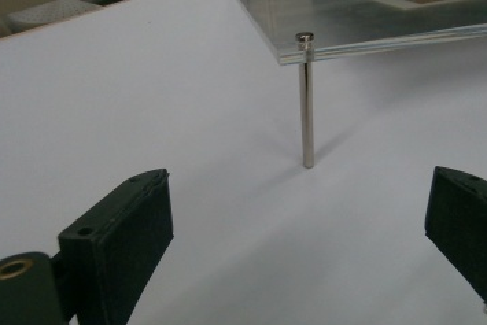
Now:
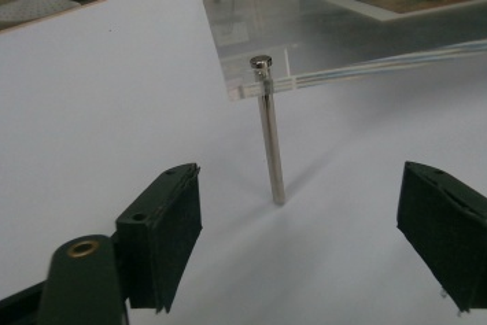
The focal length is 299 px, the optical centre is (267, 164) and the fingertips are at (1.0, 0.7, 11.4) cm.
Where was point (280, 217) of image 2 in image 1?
[307, 181]
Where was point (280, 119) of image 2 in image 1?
[316, 88]
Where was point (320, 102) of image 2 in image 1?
[342, 82]
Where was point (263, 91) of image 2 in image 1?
[305, 59]
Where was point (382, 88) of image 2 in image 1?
[399, 71]
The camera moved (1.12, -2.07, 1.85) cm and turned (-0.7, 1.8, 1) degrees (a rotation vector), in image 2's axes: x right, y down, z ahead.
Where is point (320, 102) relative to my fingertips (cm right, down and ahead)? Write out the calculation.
In image 1: (342, 82)
Lens distortion: small
Corrected for the turn = (342, 82) rotated by (0.7, -1.8, -1) degrees = (331, 77)
Disparity in y = 77 - 102 = -25 px
Pixels from centre = 77 - 164 = -87 px
Depth = (focal length * move down - pixels from centre * move ahead) / disparity = (299 * (-2.07) - (-87) * 1.85) / (-25) = (-618.93 - (-160.95)) / (-25) = -457.98 / (-25) = 18.3 cm
Right of the camera = (x - centre x) * depth / focal length = (320 - 267) * 18.3 / 299 = 3.2 cm
Down from the camera = (y - centre y) * depth / focal length = (102 - 164) * 18.3 / 299 = -3.8 cm
From the fingertips = (right, down, depth) - fingertips = (3.2, -3.8, 18.3) - (1.0, 0.7, 11.4) = (2.2, -4.5, 6.9) cm
Would the fingertips close on that exact spot? no
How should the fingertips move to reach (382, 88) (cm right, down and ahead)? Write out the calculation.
In image 1: (399, 71)
Lens distortion: small
Corrected for the turn = (399, 71) rotated by (0.7, -1.8, -1) degrees = (387, 66)
Disparity in y = 66 - 88 = -22 px
Pixels from centre = 66 - 164 = -98 px
Depth = (focal length * move down - pixels from centre * move ahead) / disparity = (299 * (-2.07) - (-98) * 1.85) / (-22) = (-618.93 - (-181.3)) / (-22) = -437.63 / (-22) = 19.9 cm
Right of the camera = (x - centre x) * depth / focal length = (382 - 267) * 19.9 / 299 = 7.7 cm
Down from the camera = (y - centre y) * depth / focal length = (88 - 164) * 19.9 / 299 = -5.1 cm
From the fingertips = (right, down, depth) - fingertips = (7.7, -5.1, 19.9) - (1.0, 0.7, 11.4) = (6.7, -5.8, 8.5) cm
Would the fingertips close on that exact spot? no
